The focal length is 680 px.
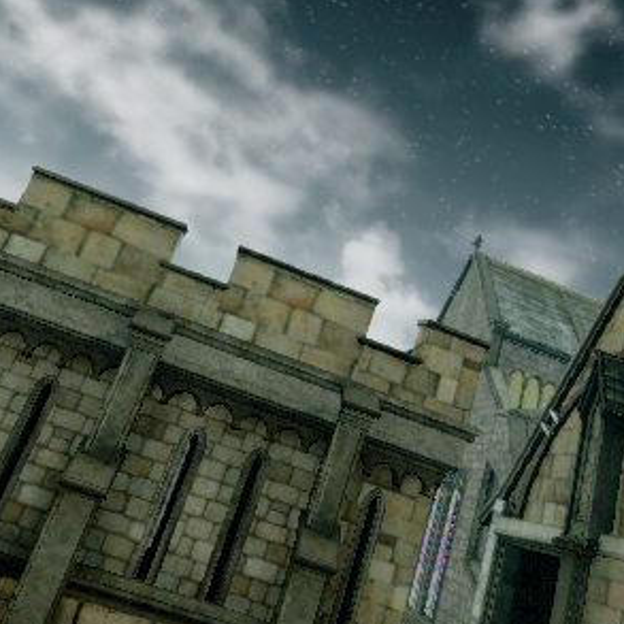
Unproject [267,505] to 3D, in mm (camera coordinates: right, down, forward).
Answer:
(-651, 2941, 11123)

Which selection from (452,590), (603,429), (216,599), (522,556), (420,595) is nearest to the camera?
(216,599)

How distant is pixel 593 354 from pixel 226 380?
9.71 m

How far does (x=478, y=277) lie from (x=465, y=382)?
28632 mm

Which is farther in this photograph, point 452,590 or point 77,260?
point 452,590

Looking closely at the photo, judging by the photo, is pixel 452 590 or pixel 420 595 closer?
pixel 452 590

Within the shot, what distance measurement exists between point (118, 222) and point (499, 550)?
1249 cm

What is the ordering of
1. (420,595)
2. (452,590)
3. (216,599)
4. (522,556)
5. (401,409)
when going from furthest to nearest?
(420,595)
(452,590)
(522,556)
(401,409)
(216,599)

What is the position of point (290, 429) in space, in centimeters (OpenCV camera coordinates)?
(-30, 183, 1138)

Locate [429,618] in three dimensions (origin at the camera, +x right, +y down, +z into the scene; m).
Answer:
(5.34, 13.41, 31.95)

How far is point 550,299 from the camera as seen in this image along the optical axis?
41.4 meters

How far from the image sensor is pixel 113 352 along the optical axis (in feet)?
36.2

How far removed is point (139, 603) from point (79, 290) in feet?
15.1

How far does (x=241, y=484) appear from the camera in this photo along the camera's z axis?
36.4 feet

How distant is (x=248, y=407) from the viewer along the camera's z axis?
37.1 feet

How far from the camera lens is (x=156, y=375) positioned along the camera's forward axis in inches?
438

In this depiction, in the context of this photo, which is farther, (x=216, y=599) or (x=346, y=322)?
(x=346, y=322)

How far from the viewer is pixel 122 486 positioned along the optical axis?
10.8m

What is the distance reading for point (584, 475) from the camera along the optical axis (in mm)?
14443

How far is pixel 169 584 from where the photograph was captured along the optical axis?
34.9 ft

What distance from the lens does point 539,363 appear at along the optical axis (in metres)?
36.4

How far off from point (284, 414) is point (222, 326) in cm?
173

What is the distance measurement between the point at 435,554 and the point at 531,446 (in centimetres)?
1775
